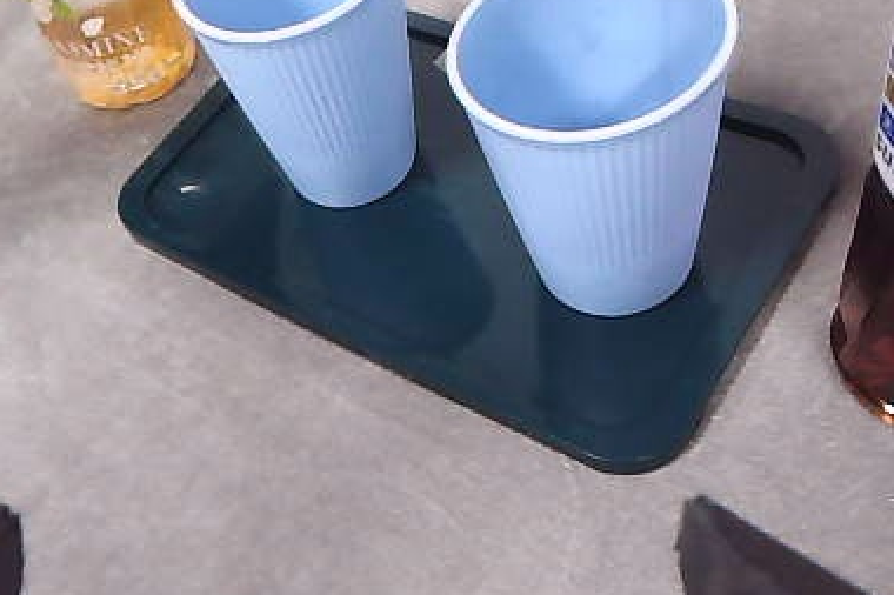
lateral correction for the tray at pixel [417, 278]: right
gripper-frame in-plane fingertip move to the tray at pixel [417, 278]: 1.0 inches right and 2.9 inches down
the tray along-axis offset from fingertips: 10.9 inches
